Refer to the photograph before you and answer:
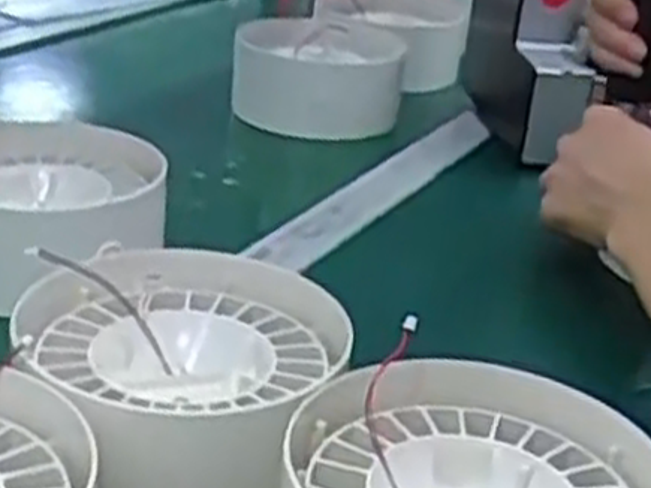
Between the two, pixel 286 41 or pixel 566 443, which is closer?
pixel 566 443

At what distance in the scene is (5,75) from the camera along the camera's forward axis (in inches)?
42.45

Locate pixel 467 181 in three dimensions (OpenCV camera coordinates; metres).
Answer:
(0.098, -0.043, 0.802)

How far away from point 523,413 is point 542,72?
0.448 meters

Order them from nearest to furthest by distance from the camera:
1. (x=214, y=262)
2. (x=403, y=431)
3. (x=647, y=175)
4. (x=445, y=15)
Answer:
(x=403, y=431) < (x=214, y=262) < (x=647, y=175) < (x=445, y=15)

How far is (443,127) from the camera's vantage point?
1.011 meters

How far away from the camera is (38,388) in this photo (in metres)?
0.437

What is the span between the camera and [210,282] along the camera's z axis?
0.548m

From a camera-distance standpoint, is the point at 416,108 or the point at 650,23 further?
the point at 416,108

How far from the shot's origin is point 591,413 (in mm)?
459

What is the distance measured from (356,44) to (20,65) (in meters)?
0.320

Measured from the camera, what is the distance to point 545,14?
0.911 m

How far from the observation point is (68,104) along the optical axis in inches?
41.58

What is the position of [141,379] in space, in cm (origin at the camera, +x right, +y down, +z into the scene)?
(-8.2, 6.0, 51.6)

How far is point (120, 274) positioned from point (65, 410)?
13.3 centimetres

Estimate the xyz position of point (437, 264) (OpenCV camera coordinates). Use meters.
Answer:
(0.070, 0.013, 0.724)

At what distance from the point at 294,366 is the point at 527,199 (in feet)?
1.082

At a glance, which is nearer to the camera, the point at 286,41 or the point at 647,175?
the point at 647,175

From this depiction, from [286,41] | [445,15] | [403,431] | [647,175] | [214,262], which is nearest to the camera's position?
[403,431]

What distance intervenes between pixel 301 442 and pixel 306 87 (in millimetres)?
491

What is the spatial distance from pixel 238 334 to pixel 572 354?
0.763 ft

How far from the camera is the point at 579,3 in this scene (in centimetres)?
89.2

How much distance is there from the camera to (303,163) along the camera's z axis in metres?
0.948
